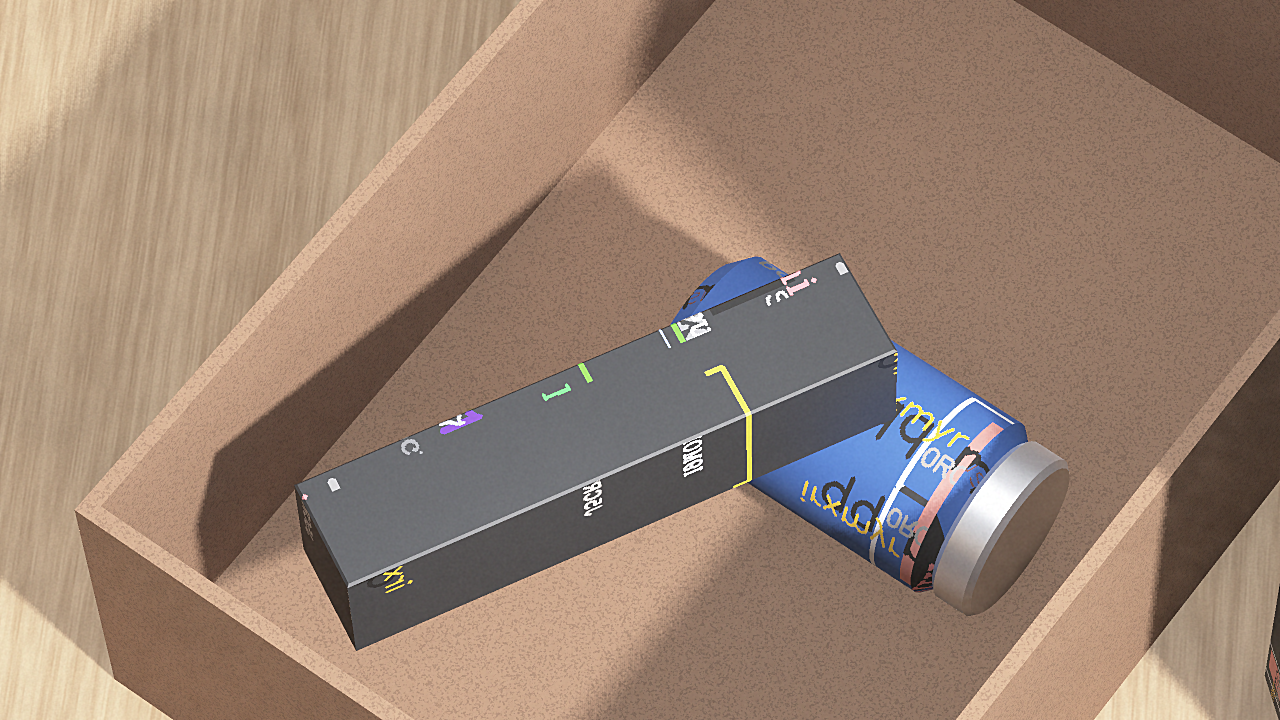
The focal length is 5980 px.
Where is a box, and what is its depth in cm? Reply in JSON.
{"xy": [597, 451], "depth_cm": 181.8}
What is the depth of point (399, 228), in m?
1.885
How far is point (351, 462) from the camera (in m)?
1.817
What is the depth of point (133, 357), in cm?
196.2
